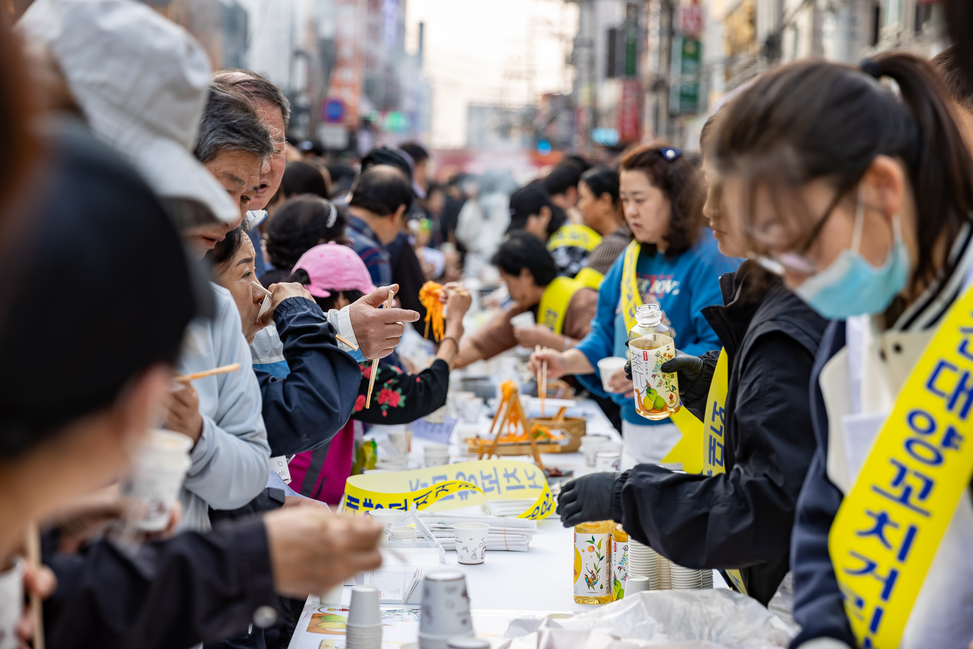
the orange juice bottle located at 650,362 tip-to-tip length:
19 centimeters
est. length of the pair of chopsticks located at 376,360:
23 centimeters
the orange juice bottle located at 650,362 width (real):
7 centimeters
